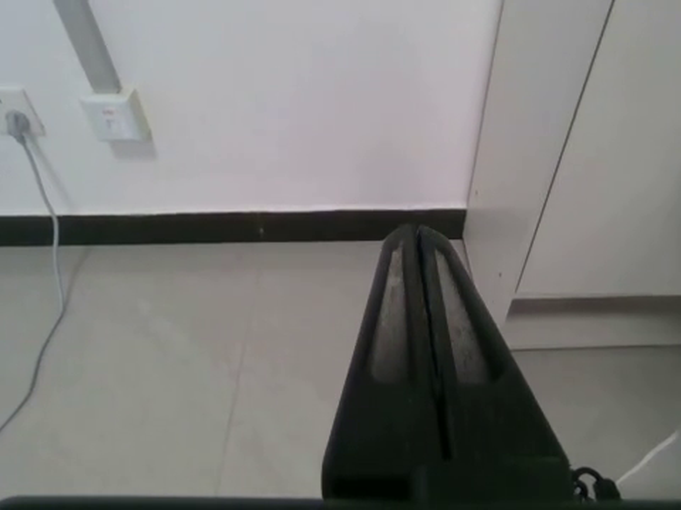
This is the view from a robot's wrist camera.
### Could you estimate how far the surface at <78, 303> is from the camera? (in inches) Return JSON.
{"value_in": 28.1}

### Which of the two, the surface at <410, 57> or the cabinet located at <664, 142>, is further from the camera? Return JSON.
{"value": "surface at <410, 57>"}

### Please tell me the depth of the surface at <610, 182> as seen from the camera. (in inches) Return JSON.
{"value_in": 16.3}

### Estimate how far from the lens the surface at <315, 350> is. (in inches) Return JSON.
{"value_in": 25.3}

### What's the distance between the surface at <224, 414> and the cabinet located at <664, 142>? (in inches) Return JSON.
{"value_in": 22.0}

### What depth does the camera see the surface at <85, 235> at? (in inches) Return JSON.
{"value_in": 30.5}

### Between the surface at <85, 235> and the surface at <315, 350>, how far is it? (in inches) Return JSON.
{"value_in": 16.8}

